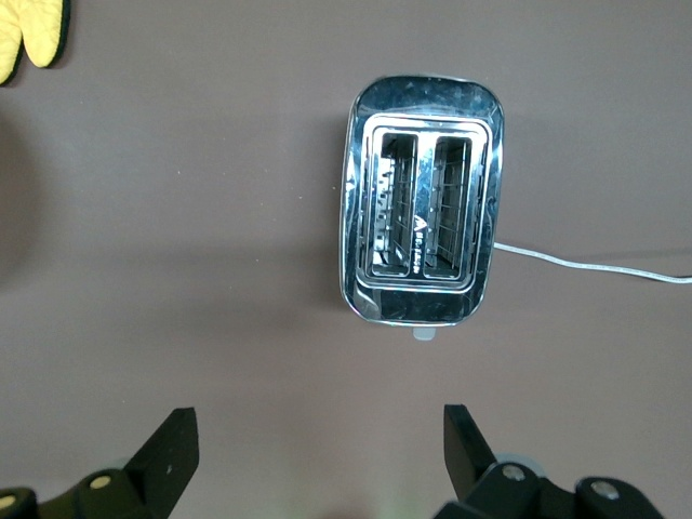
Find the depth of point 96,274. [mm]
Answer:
I'd estimate 608 mm.
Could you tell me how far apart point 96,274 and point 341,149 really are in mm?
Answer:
~399 mm
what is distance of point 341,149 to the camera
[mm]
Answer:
579 mm or so.
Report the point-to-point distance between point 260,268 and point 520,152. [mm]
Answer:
402 mm or so.
